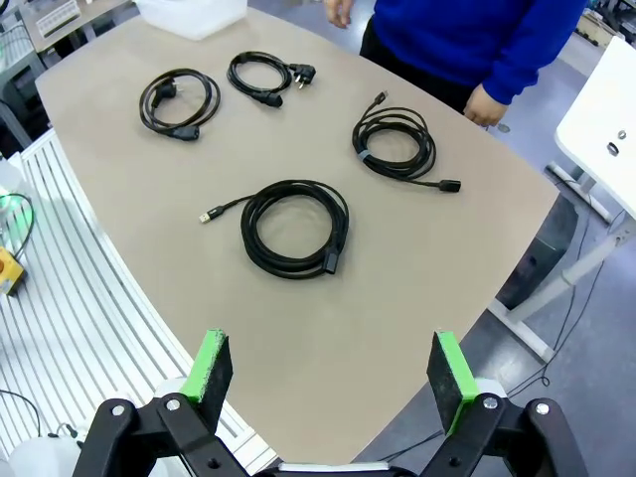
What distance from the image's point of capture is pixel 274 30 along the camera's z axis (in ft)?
2.439

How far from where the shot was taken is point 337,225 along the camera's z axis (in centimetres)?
47.1

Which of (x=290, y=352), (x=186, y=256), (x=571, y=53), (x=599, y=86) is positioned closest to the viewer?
(x=290, y=352)

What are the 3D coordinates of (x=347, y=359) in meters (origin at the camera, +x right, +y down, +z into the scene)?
(0.032, 0.132, 0.407)

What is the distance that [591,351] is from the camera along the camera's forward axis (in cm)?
119.2

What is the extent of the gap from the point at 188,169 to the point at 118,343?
330 mm

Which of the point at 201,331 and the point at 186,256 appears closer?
the point at 201,331

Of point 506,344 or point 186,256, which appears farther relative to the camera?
point 506,344

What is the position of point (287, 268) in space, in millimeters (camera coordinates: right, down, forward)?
(-41, 29, 451)

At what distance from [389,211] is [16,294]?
2.601 ft

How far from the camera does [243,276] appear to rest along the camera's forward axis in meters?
0.456

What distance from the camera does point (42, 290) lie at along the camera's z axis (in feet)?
1.956

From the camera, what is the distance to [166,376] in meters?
0.534

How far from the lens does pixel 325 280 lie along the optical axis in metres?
0.454

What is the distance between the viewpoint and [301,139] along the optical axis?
1.856ft

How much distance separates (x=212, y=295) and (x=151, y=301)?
0.284 feet

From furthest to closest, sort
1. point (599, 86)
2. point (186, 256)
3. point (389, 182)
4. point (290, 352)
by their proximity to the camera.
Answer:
point (599, 86)
point (389, 182)
point (186, 256)
point (290, 352)

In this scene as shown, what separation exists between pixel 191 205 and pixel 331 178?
21.2 centimetres

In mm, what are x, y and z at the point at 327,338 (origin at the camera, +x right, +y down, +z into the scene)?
(9, 110, 419)

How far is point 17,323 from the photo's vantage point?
0.560m

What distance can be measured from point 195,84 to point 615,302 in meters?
1.871

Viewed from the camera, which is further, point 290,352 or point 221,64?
point 221,64

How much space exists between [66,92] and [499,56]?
1.001m
